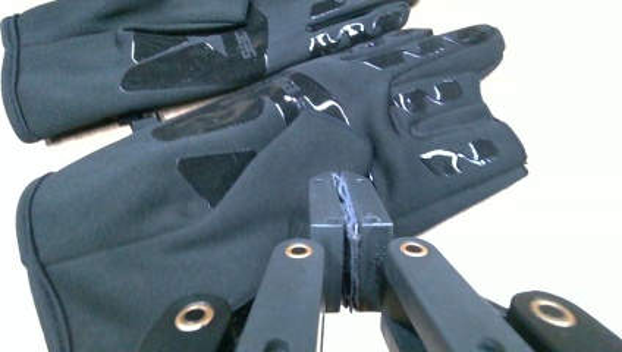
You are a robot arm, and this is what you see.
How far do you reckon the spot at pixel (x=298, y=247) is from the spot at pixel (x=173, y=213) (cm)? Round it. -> 8
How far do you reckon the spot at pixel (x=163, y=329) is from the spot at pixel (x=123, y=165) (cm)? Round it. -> 10
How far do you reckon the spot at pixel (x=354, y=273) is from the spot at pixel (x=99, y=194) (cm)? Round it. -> 10
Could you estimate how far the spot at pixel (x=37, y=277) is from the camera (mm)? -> 103
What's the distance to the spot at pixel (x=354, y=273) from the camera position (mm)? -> 76
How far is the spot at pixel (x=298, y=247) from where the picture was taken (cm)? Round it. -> 7
